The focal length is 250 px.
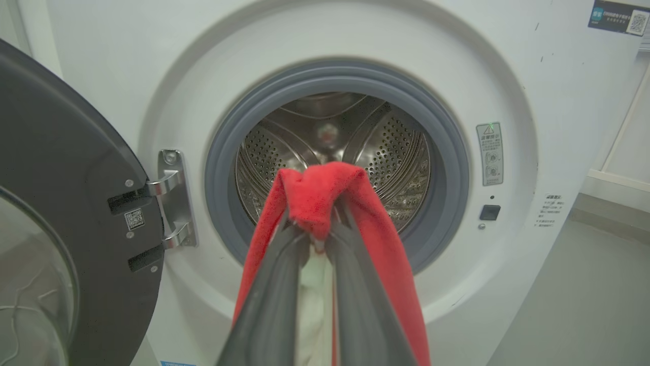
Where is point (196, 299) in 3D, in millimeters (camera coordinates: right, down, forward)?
(-195, 188, 382)

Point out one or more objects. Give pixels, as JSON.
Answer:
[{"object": "bright metal hinge", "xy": [170, 198]}]

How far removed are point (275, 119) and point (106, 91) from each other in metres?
0.415

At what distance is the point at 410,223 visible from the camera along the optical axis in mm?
421

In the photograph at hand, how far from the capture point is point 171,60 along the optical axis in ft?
0.822

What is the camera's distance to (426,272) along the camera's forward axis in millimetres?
382

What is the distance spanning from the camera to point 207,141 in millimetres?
303

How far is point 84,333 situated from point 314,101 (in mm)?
570

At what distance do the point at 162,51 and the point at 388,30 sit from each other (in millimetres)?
227

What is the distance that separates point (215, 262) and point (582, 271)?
1272 millimetres

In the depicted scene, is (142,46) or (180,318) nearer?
(142,46)

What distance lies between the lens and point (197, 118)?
0.291 m

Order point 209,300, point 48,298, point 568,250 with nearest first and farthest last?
point 48,298
point 209,300
point 568,250

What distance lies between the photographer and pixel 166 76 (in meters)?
0.258

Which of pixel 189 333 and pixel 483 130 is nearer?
pixel 483 130

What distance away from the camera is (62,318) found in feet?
0.748

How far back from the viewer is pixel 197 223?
13.80 inches

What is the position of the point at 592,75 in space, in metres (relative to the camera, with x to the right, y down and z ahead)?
(0.282, -0.107, 0.246)
